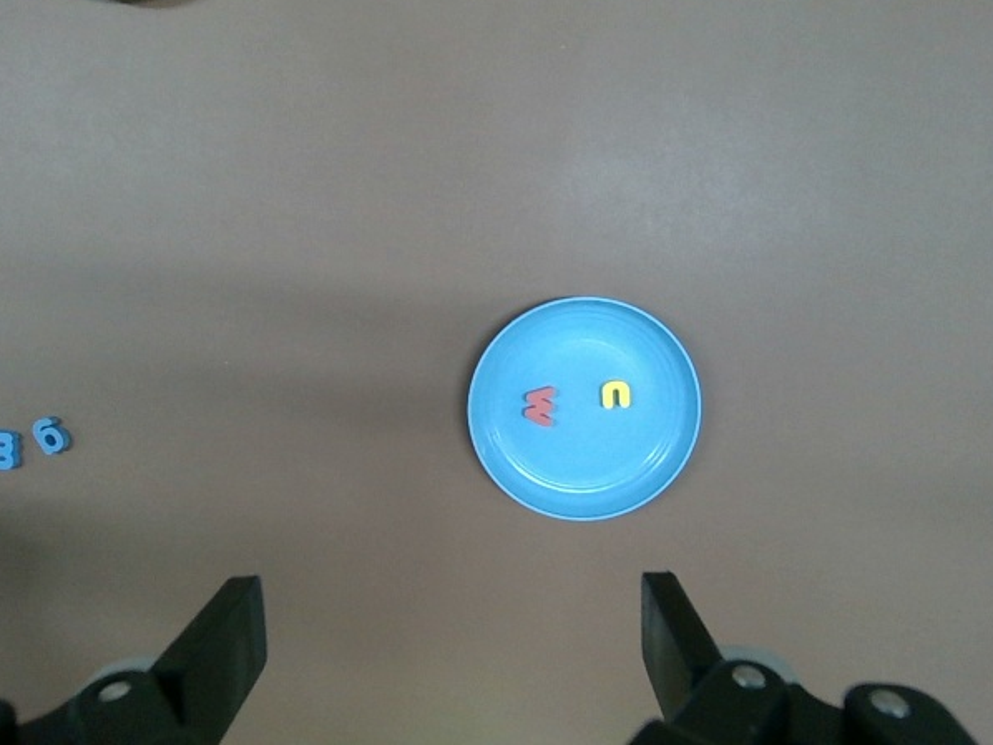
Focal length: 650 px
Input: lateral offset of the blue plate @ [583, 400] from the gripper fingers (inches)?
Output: right 3.6 inches
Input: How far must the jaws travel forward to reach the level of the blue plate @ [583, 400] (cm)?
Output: 39.7 centimetres
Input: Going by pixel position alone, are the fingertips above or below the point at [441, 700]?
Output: above
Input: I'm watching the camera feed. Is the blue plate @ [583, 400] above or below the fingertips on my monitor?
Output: above
